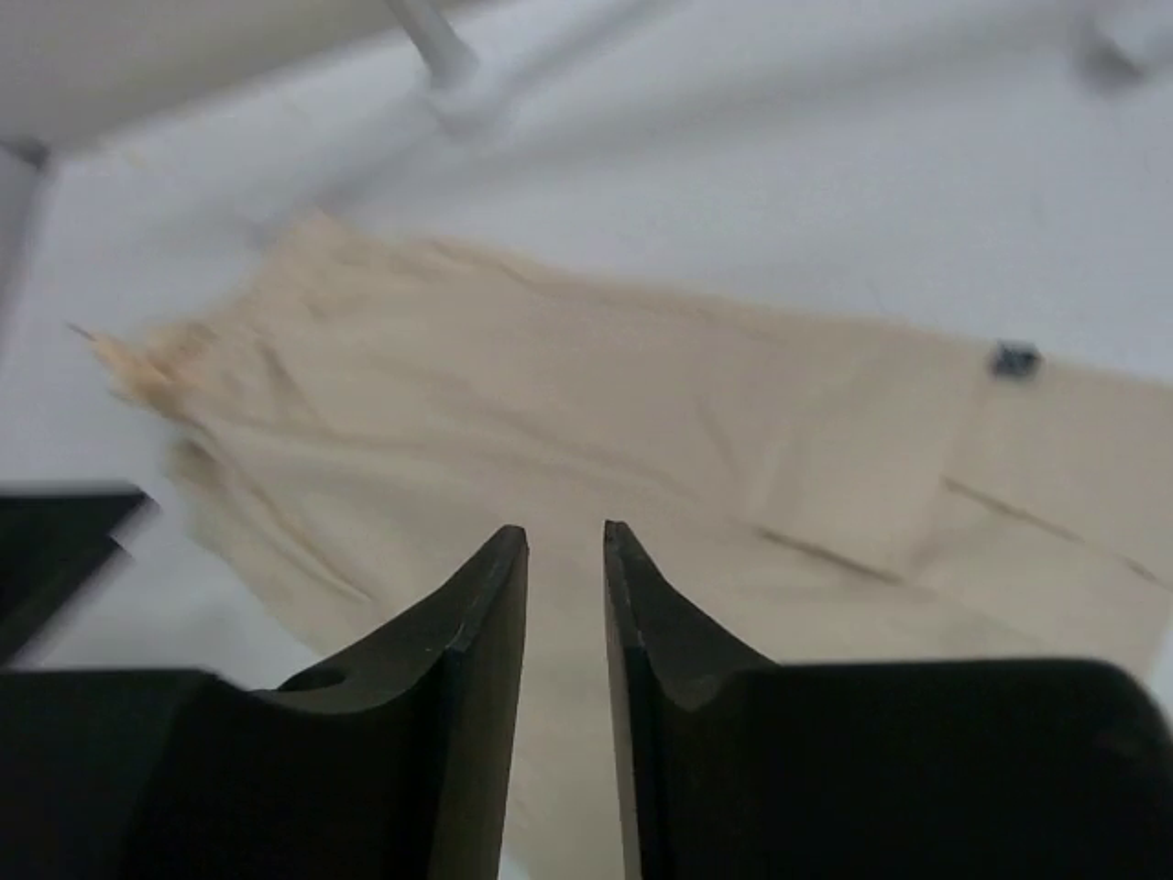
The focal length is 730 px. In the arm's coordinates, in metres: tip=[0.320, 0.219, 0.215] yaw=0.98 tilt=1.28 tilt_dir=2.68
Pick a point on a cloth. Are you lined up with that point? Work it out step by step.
Cloth: at (856, 495)
Spot straight below the gripper: (747, 640)
Offset right in the picture ≈ 0.051 m
Offset up in the picture ≈ 0.056 m
Picture right, in the arm's axes = (cos(yaw), sin(yaw)) = (cos(0.98), sin(0.98)) = (0.557, 0.830)
Picture up, in the arm's axes = (-sin(yaw), cos(yaw)) = (-0.830, 0.557)
Move = offset right × picture right + offset up × picture up = 0.051 × (0.557, 0.830) + 0.056 × (-0.830, 0.557) = (-0.018, 0.074) m
Goal = tip + move = (0.320, 0.219) + (-0.018, 0.074) = (0.302, 0.293) m
Length of the move = √((-0.018)² + 0.074²) = 0.076 m
Lined up (within 0.02 m)? 0.076 ≥ 0.02, so no
